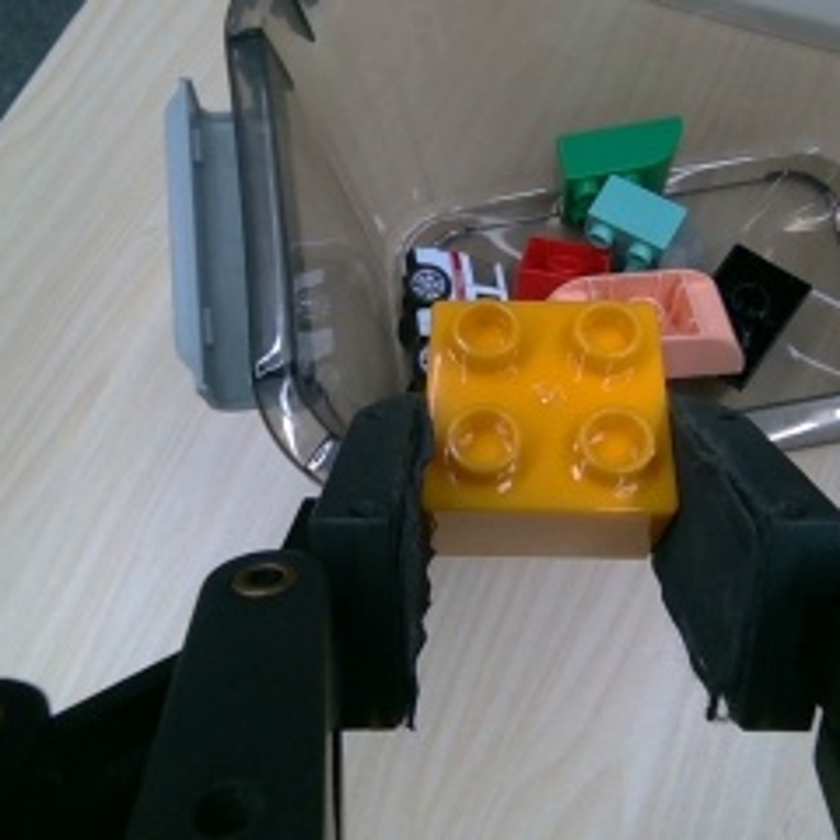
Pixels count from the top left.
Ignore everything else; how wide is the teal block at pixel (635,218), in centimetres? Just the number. 3.1
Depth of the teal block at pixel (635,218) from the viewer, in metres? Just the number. 0.276
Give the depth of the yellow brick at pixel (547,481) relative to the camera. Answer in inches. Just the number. 3.8
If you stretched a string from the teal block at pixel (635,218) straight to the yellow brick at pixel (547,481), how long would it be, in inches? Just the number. 8.0
